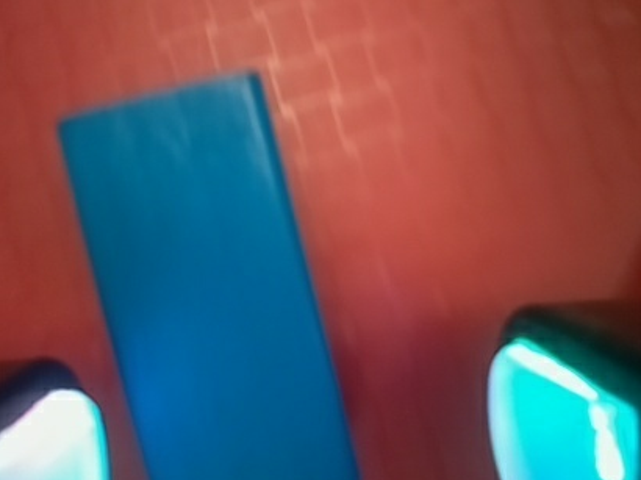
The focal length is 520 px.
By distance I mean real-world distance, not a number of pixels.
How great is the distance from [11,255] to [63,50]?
0.034 meters

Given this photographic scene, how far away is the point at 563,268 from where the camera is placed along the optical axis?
8.7cm

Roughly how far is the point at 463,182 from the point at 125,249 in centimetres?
5.3

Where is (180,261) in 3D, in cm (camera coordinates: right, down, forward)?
(-1.9, 0.3, 6.8)

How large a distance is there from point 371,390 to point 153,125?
0.053 m

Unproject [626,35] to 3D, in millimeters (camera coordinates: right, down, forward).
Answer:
(53, -35, 86)

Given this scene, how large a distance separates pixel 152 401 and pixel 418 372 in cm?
4.2

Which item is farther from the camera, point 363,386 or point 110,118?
point 363,386

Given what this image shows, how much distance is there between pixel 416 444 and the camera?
0.286 feet

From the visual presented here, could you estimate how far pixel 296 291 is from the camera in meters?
0.070

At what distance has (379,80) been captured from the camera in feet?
0.272

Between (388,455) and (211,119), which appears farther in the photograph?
(388,455)

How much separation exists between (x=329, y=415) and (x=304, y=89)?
0.049m

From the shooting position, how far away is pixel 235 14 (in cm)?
8.0

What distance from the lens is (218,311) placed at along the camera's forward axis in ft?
0.226

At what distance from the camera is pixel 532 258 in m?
0.087

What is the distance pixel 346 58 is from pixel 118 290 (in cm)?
5.0

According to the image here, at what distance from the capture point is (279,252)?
69 millimetres

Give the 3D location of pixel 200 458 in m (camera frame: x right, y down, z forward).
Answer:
(-0.016, 0.030, 0.070)

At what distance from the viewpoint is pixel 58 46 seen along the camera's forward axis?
0.255 ft
